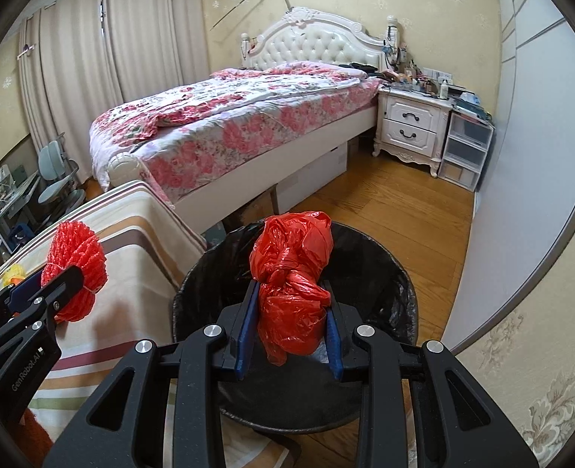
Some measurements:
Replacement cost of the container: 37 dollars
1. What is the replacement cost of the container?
37 dollars
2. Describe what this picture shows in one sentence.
In a bedroom with a floral-covered bed and a white nightstand, a black gripper holds a crumpled red object over a round black container.
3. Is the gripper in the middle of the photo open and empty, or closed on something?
Closed on something
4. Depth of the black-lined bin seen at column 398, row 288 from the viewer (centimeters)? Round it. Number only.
24
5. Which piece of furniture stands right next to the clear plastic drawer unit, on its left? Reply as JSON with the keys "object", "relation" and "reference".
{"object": "white nightstand", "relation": "next to", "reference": "clear plastic drawer unit"}
